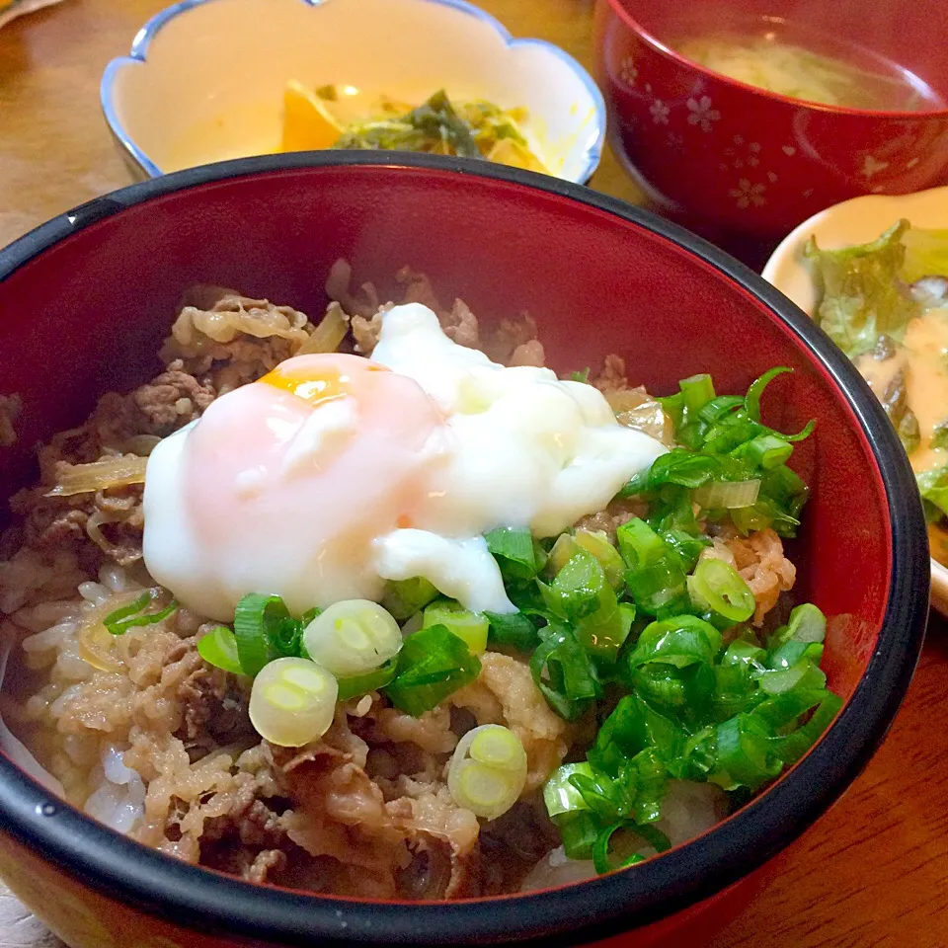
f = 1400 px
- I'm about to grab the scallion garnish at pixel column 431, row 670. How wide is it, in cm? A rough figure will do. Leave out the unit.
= 1
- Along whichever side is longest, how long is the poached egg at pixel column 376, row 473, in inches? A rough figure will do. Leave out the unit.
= 3
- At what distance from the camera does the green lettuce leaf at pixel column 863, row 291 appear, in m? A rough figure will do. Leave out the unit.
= 0.31
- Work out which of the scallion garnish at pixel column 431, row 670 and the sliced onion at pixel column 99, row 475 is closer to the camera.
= scallion garnish
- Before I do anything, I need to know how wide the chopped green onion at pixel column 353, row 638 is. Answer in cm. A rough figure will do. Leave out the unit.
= 1
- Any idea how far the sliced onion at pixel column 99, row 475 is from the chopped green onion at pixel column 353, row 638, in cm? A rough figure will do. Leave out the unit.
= 6
